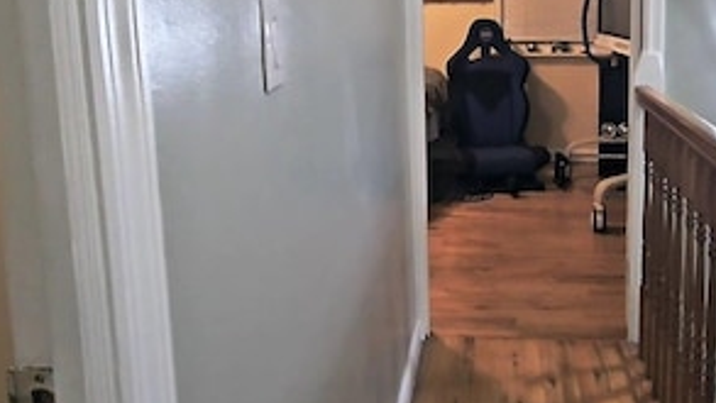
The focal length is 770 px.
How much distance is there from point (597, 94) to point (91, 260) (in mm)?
4606

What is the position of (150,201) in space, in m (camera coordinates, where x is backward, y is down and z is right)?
(-0.72, 0.00, -0.18)

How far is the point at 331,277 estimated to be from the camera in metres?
1.47

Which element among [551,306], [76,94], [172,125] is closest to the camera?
[76,94]

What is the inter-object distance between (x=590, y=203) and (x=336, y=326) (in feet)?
10.5

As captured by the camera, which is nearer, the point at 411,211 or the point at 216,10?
the point at 216,10

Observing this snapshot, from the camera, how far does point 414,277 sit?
2.75 m

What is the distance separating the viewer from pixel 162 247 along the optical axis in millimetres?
752

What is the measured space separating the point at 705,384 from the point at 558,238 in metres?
2.10

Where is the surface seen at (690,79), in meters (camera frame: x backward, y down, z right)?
(-2.52, -0.42, 1.16)

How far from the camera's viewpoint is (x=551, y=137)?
16.5ft

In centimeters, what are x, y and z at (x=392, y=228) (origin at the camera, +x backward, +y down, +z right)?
(-228, 7, 11)

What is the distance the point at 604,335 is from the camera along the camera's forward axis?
281 cm

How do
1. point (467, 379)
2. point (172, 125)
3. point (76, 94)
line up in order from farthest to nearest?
point (467, 379) > point (172, 125) > point (76, 94)

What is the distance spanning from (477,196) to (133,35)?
4072mm

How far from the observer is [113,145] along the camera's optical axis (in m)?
0.67

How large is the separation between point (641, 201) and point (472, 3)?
2.76 meters

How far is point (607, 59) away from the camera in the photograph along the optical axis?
469 cm

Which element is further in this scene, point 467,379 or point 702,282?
point 467,379

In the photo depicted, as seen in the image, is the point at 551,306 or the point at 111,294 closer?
the point at 111,294

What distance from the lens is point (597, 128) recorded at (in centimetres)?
488

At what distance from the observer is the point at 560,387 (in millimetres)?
2500

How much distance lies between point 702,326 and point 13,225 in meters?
1.59
